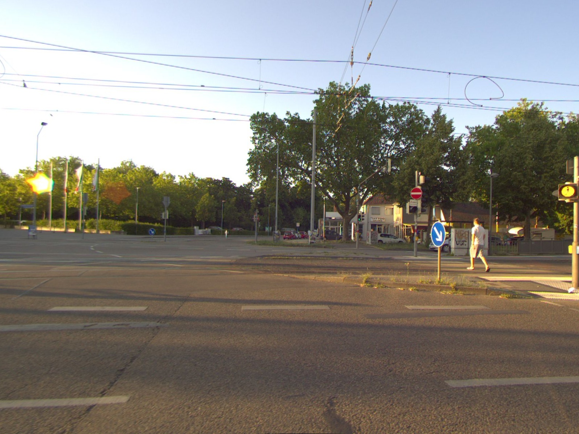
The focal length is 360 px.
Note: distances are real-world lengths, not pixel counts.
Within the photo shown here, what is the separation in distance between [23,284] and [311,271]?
21.1 feet

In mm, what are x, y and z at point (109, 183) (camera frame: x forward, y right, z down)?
(64148, -31517, -5599)

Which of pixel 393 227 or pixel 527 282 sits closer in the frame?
pixel 527 282

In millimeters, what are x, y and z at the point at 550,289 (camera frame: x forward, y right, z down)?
(8210, 6213, 1668)

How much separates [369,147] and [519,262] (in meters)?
22.9

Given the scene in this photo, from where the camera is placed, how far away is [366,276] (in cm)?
889

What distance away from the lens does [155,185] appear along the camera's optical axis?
73850 mm

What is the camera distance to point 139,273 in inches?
357

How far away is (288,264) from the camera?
38.5ft

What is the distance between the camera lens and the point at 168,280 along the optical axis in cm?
822

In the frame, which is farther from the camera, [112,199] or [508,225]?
[112,199]

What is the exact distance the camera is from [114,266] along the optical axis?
10345 millimetres

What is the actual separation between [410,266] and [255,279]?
602 centimetres

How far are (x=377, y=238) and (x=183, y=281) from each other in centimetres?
3170

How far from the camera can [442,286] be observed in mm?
8035

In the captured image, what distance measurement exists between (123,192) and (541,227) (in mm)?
69382

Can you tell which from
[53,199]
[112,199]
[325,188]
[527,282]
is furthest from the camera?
[53,199]

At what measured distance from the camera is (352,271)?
999cm

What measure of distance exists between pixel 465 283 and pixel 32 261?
12093 millimetres

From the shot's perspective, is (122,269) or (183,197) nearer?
(122,269)

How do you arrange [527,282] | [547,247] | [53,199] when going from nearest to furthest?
[527,282] < [547,247] < [53,199]

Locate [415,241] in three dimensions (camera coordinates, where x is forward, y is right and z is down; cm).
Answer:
(3625, 1303, 242)

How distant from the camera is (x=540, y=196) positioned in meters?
30.9
